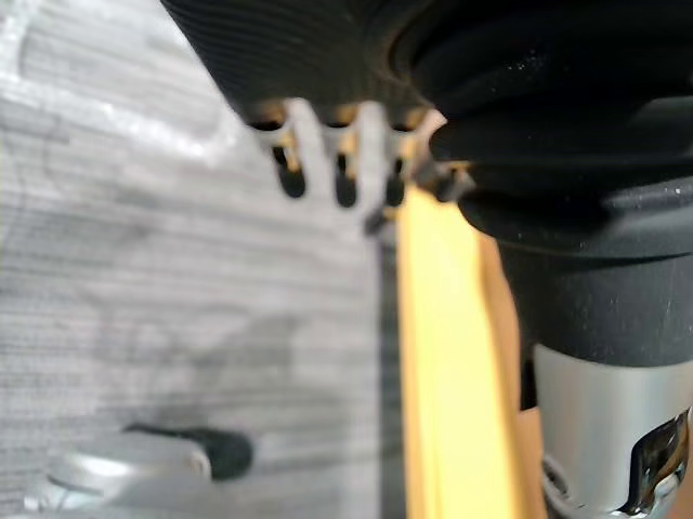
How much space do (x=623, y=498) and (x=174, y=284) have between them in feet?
1.918

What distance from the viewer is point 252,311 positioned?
57.7cm

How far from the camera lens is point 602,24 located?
0.136 feet

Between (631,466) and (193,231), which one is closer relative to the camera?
(631,466)

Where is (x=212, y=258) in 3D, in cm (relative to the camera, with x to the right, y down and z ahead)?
(-25.3, -1.9, 57.4)

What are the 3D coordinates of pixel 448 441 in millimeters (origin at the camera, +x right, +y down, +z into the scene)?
(124, 232, 442)

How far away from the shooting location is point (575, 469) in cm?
7.1

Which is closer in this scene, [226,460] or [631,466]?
[631,466]

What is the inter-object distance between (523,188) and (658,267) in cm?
2.3

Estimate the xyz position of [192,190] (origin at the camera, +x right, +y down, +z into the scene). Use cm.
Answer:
(-30.0, -14.4, 59.5)

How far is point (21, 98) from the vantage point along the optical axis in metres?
0.509

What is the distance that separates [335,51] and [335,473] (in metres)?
0.628

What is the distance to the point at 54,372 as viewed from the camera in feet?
1.421

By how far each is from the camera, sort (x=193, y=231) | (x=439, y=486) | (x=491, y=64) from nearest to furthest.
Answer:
(x=491, y=64)
(x=439, y=486)
(x=193, y=231)

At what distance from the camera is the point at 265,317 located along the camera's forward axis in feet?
1.915

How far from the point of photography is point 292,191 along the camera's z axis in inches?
6.72

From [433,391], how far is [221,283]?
0.390 m

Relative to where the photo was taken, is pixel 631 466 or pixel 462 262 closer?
pixel 631 466

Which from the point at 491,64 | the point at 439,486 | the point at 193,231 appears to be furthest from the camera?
the point at 193,231

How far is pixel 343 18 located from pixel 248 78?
2.9 centimetres

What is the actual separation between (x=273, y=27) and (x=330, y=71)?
16 mm

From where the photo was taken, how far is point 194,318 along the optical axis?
0.531 m

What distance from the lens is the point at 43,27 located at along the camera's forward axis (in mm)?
555
